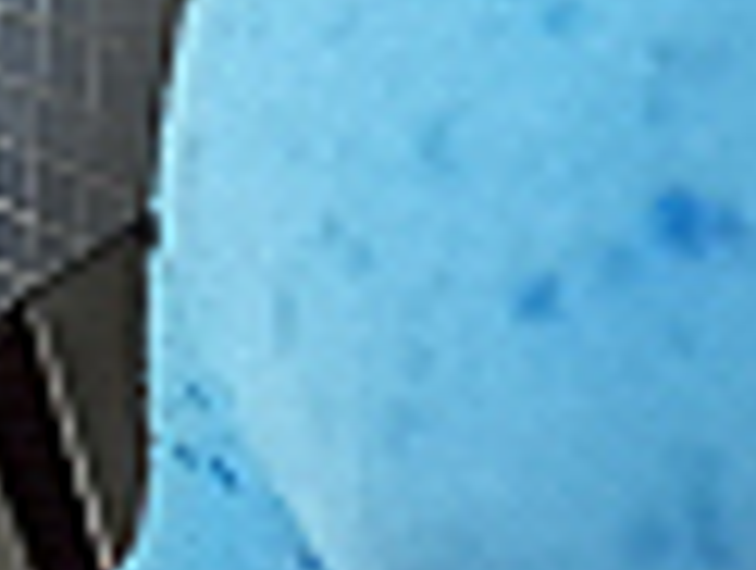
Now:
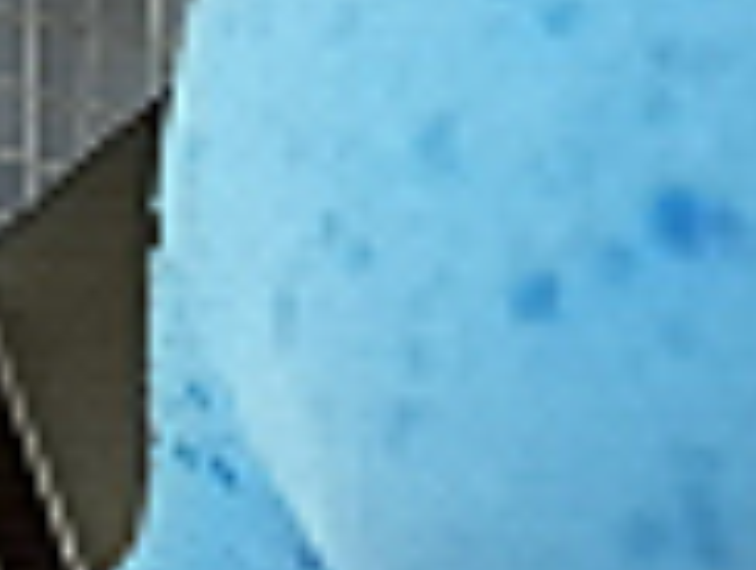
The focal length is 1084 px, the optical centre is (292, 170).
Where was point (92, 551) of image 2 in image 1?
out of view
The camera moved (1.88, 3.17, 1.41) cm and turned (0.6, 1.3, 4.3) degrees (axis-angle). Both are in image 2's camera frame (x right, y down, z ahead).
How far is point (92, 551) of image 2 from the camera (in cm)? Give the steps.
In image 1: out of view, so can't triangulate
Estimated depth ≈ 48.9 cm
